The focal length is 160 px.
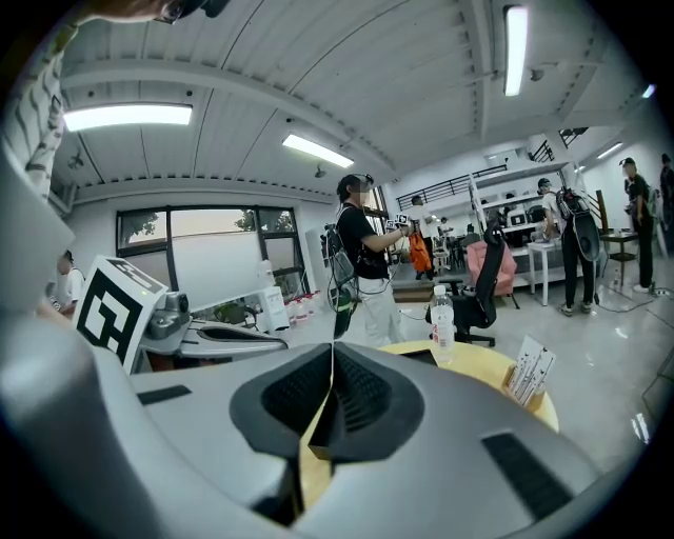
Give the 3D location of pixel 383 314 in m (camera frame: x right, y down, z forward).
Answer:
(0.335, 0.338, 1.088)

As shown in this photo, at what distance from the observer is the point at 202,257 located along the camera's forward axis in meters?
2.279

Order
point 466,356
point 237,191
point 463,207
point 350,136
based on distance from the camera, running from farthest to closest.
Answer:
1. point 463,207
2. point 237,191
3. point 350,136
4. point 466,356

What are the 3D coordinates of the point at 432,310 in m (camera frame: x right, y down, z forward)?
(0.262, 0.118, 0.391)

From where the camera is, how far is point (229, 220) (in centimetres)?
267.8

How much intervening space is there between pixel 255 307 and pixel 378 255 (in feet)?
8.695

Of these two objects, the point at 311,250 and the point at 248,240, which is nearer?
the point at 248,240

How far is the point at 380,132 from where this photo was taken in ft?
6.549

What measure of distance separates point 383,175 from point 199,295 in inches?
173.36

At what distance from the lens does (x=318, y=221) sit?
3.891m

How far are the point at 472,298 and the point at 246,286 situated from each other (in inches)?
132.38

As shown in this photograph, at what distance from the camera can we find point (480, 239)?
2.486 m

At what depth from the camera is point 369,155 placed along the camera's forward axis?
7.640ft

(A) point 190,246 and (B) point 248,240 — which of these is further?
(B) point 248,240

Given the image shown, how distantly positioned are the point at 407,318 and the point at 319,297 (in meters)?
1.675

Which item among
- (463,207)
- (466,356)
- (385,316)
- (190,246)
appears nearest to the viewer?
(466,356)

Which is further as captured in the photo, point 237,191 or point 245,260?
point 245,260

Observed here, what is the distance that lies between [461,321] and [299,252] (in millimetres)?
3341

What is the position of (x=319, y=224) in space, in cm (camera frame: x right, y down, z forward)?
(-43.6, -106.3, 389.2)

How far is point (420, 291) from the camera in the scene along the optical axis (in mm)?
2788

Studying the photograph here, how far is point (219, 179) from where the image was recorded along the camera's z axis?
2.188 m

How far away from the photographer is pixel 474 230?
557.7cm

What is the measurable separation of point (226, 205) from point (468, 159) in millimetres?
8576
